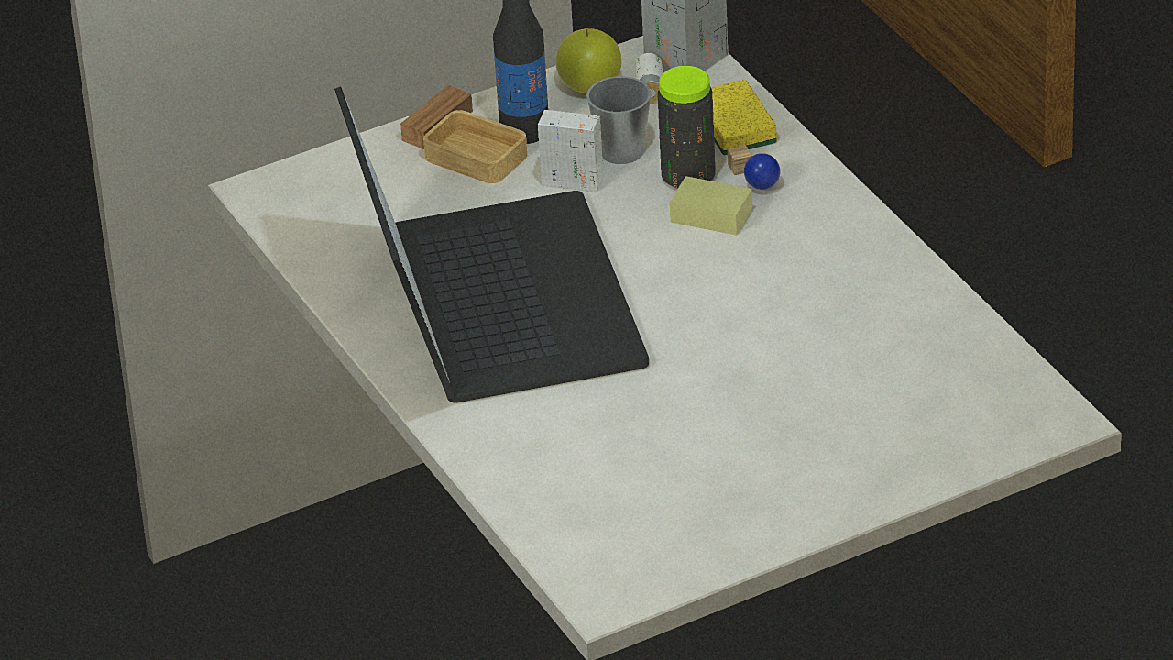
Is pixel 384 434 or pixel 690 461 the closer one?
pixel 690 461

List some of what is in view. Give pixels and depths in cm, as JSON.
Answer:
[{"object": "block", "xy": [433, 114], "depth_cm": 543.6}, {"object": "cube", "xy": [738, 159], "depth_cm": 533.9}]

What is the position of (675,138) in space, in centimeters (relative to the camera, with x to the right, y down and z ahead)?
(10.4, -22.3, 528.4)

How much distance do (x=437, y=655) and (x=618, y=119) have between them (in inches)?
38.43

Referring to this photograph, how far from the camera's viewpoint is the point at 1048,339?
21.200 feet

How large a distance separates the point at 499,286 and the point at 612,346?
17.5 cm

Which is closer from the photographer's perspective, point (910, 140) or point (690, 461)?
point (690, 461)

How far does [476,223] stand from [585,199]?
133 millimetres

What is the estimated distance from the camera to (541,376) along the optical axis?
16.562 ft

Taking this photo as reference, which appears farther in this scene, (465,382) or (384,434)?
(384,434)

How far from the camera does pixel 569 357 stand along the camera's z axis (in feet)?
16.644

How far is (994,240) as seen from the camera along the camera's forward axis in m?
6.653

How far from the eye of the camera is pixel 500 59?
17.578 feet

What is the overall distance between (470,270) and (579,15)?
201.7 centimetres

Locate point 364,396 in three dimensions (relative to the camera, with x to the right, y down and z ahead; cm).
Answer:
(-30.4, 9.1, 618.9)

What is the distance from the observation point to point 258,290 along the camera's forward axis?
5.996m

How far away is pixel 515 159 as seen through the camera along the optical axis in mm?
5379

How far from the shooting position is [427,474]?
628.9cm
